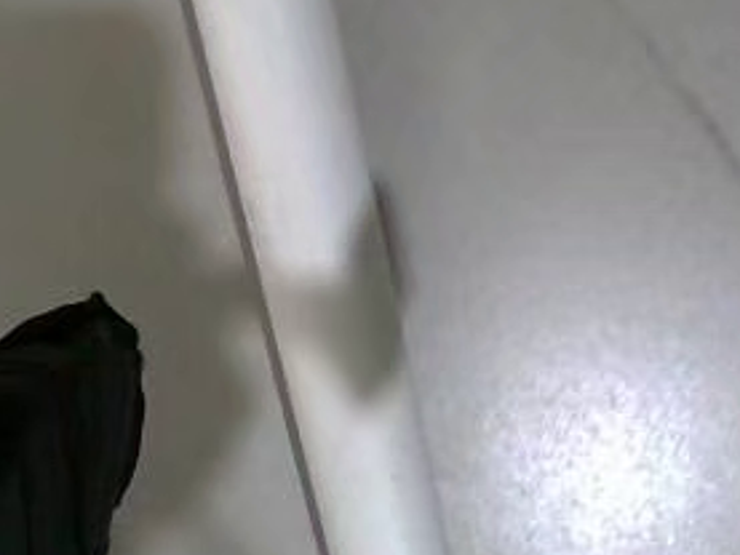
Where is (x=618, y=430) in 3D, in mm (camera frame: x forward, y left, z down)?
(391, -89, 55)

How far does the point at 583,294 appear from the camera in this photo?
0.383 m

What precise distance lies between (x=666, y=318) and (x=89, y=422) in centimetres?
32.7

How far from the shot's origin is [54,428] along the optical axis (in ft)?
0.270

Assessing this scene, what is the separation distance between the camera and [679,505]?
396mm

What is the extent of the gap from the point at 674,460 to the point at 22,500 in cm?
35.1

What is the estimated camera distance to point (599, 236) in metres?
0.381

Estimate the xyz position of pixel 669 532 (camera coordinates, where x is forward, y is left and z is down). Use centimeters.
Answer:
(39.6, -10.8, 9.2)

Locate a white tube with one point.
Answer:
[297, 188]

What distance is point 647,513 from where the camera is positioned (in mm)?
394

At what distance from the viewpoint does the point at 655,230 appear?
386 millimetres

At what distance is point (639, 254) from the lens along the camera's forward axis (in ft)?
1.266

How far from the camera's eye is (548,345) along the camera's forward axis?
0.380 metres
